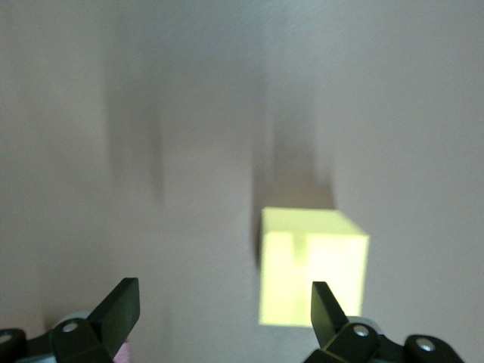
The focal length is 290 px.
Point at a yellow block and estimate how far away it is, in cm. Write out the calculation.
Location: (310, 245)
Edge pixels: (261, 266), (364, 270)
Size in pixels = √((364 − 261)² + (270 − 266)²) = 103 px
Physical size ≈ 6.1 cm
Distance from the camera = focal length × physical size / size in pixels = 290 × 6.1 / 103 = 17.2 cm
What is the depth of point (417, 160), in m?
0.226
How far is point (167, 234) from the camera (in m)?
0.242
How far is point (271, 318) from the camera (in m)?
0.180
